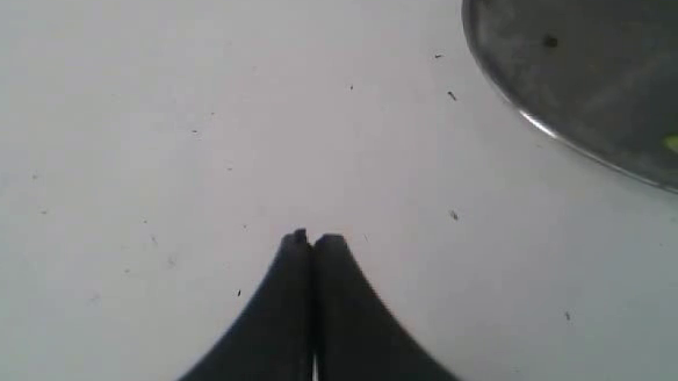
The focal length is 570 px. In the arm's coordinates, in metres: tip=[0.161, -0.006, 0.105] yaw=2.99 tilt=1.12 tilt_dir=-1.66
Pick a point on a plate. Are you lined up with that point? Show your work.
Plate: at (585, 11)
Spot straight below the gripper: below the picture
Gap right in the picture ≈ 0.143 m
Gap up in the picture ≈ 0.208 m
Picture right, in the arm's axes = (cos(yaw), sin(yaw)) = (cos(2.99), sin(2.99)) = (-0.989, 0.151)
Picture up, in the arm's axes = (-sin(yaw), cos(yaw)) = (-0.151, -0.989)
Move = gap right × picture right + gap up × picture up = 0.143 × (-0.989, 0.151) + 0.208 × (-0.151, -0.989) = (-0.173, -0.184) m
New position = tip + move = (0.161, -0.006) + (-0.173, -0.184) = (-0.012, -0.190) m
Length of the move = √((-0.173)² + (-0.184)²) = 0.253 m
Lined up (within 0.02 m)? 0.253 ≥ 0.02, so no
